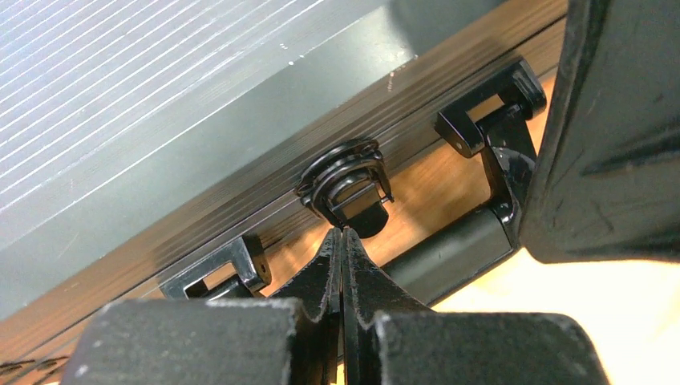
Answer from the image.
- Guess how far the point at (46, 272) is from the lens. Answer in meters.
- 0.086 m.
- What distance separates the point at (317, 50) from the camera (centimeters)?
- 8.4 cm.
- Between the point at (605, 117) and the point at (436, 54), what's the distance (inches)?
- 1.7 in.
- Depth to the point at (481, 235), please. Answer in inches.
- 5.4 in.
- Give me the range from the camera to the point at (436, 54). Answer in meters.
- 0.091 m.
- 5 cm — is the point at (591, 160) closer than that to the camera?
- No.
